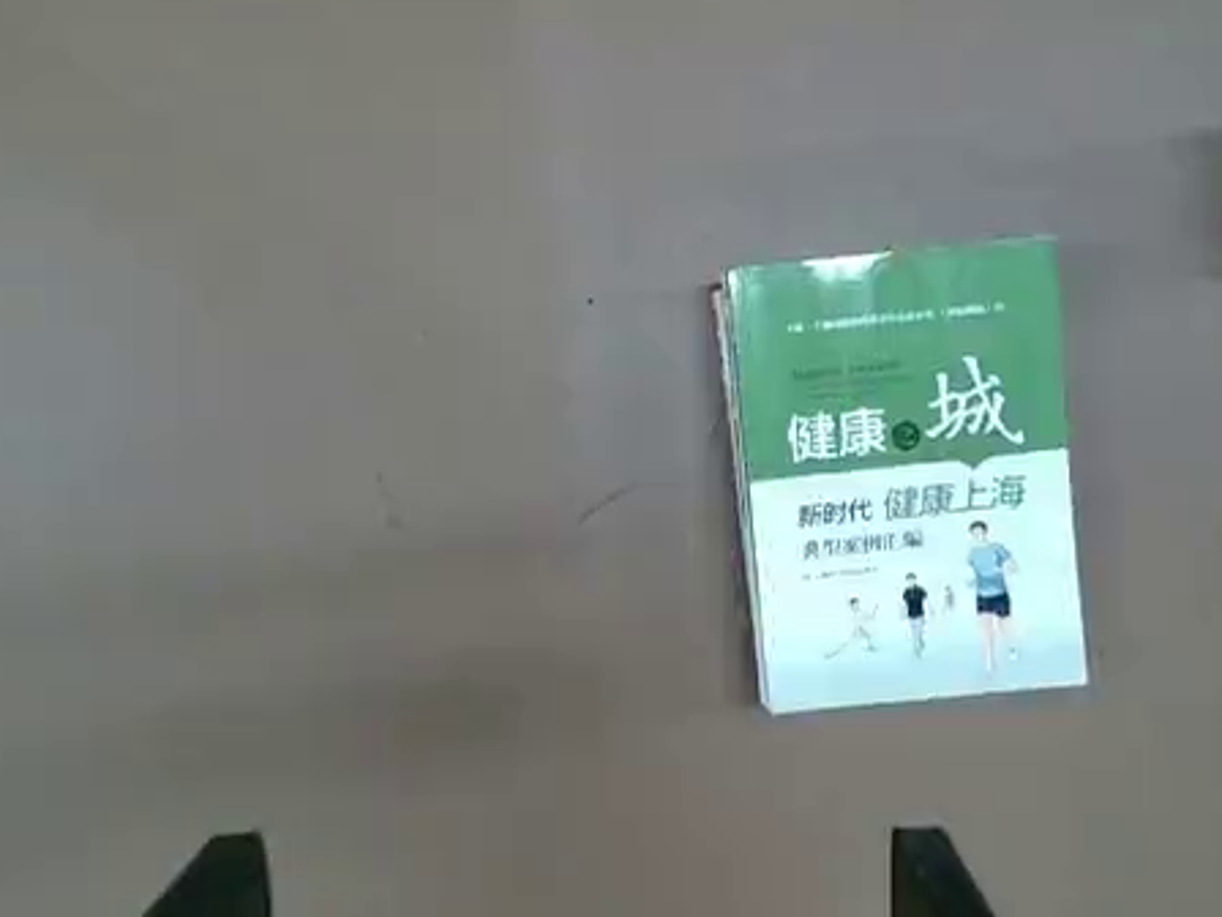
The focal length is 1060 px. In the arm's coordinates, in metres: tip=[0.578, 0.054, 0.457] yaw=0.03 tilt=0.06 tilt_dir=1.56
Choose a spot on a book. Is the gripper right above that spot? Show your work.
Book: pixel (890, 377)
Where the gripper would land: (633, 520)
Offset right in the image ≈ 0.136 m
Offset up in the image ≈ 0.078 m
Image right, in the arm's axes = (cos(yaw), sin(yaw)) = (cos(0.03), sin(0.03)) = (1.000, 0.030)
Image up, in the arm's axes = (-sin(yaw), cos(yaw)) = (-0.030, 1.000)
Move = offset right * image right + offset up * image up = 0.136 * (1.000, 0.030) + 0.078 * (-0.030, 1.000) = (0.134, 0.082) m
Target = tip + move = (0.578, 0.054) + (0.134, 0.082) = (0.712, 0.136) m
Distance to move = sqrt(0.134^2 + 0.082^2) = 0.157 m
Lined up (within 0.02 m)? 0.157 >= 0.02, so no
